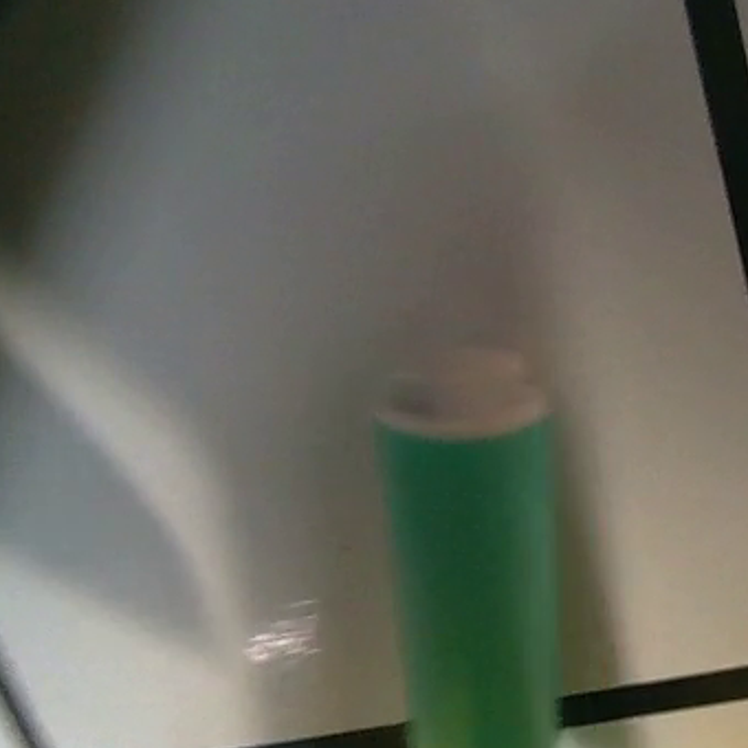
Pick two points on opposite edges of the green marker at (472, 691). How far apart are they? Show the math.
Physical span ≈ 1.6 cm
Opposite edges: (408, 695), (560, 687)
Span in the image = √((560 - 408)² + (695 - 687)²) = 152 px
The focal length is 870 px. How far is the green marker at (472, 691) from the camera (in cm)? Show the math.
Depth = focal length × physical span / span in the image = 870 × 1.6 / 152 = 9.2 cm
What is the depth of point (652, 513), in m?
0.09
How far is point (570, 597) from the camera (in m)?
0.09
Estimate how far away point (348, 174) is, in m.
0.08
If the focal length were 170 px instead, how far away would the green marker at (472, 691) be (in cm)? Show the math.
Depth = focal length × physical span / span in the image = 170 × 1.6 / 152 = 1.8 cm
